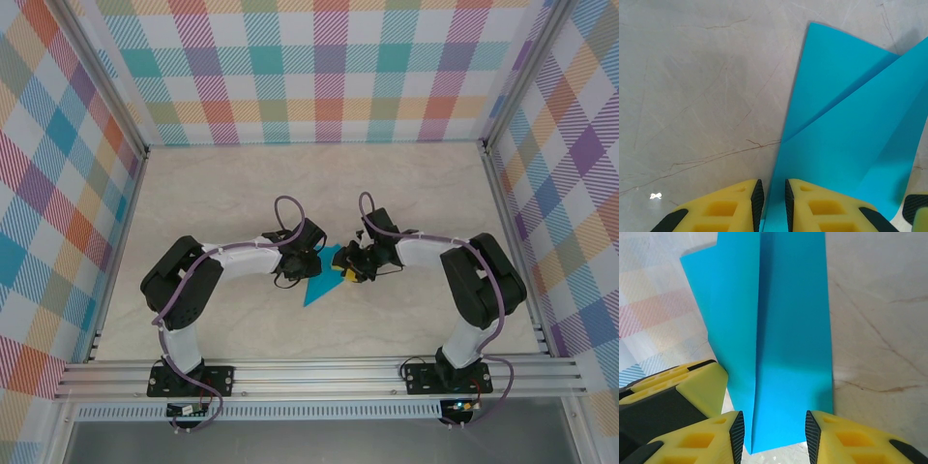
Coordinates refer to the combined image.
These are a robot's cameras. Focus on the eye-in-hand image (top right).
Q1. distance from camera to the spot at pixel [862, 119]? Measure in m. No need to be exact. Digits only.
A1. 0.10

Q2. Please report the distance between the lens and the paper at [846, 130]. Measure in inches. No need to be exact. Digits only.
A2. 4

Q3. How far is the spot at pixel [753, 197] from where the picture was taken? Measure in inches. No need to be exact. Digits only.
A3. 3

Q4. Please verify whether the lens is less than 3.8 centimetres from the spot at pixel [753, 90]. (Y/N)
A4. N

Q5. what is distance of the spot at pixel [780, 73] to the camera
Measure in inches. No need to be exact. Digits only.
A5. 3

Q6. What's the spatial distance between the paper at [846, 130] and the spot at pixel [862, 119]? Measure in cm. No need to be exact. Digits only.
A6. 1

